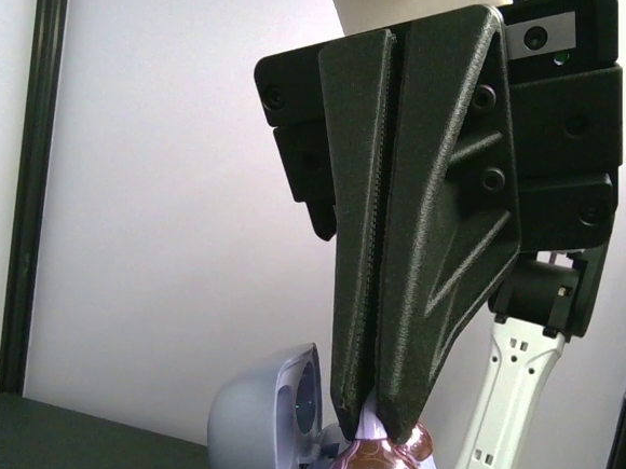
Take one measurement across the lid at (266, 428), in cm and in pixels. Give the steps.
Physical size ≈ 2.1 cm
Edges: (208, 428), (321, 428)
Size in pixels = 321 − 208 = 113 px
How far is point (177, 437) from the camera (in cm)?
77.4
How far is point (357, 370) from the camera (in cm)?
8.8
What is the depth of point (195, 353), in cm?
76.0
